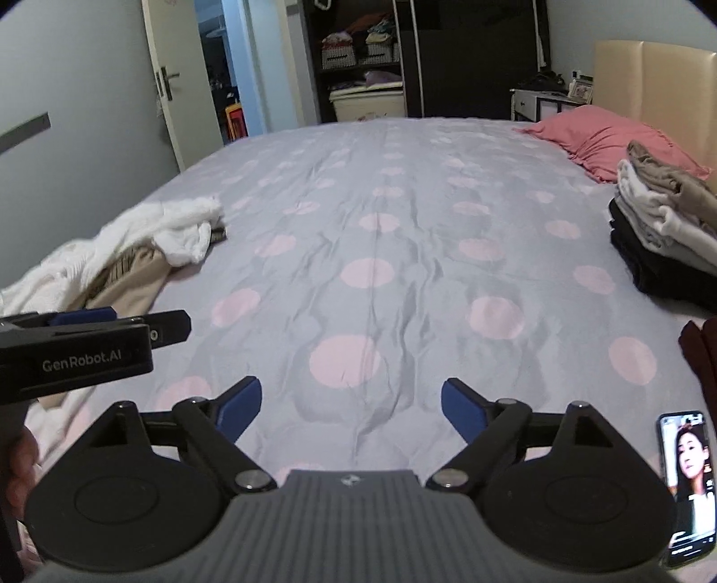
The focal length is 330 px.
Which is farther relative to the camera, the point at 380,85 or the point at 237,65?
the point at 237,65

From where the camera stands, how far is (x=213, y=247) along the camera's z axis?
22.10 inches

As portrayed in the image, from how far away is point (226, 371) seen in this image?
0.339m

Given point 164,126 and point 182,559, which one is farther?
point 164,126

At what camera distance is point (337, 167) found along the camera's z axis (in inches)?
33.25

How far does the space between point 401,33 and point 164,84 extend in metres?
1.630

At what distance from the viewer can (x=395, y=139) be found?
1.052 meters

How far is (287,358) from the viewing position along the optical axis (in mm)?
344

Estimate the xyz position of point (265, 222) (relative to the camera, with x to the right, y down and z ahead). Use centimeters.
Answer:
(-16.6, -15.7, 61.9)

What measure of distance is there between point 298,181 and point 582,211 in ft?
2.159

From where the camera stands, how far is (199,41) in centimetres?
187.3

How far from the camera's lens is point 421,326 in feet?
1.184

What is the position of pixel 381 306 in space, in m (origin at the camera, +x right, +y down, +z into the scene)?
(0.033, 0.002, 0.392)

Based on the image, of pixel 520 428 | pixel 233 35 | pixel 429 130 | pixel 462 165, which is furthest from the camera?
pixel 233 35

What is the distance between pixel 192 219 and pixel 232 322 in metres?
0.274

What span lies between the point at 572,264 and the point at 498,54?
2.232 meters

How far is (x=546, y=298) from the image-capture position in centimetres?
36.9

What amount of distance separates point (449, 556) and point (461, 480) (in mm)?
20

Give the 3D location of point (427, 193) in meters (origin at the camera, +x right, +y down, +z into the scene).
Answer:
(0.151, -0.221, 0.643)

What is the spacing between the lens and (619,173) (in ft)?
1.269

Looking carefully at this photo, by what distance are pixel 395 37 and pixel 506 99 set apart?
93.3cm

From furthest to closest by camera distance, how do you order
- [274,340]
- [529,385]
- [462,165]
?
[462,165] > [274,340] > [529,385]

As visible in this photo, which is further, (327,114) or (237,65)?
(237,65)
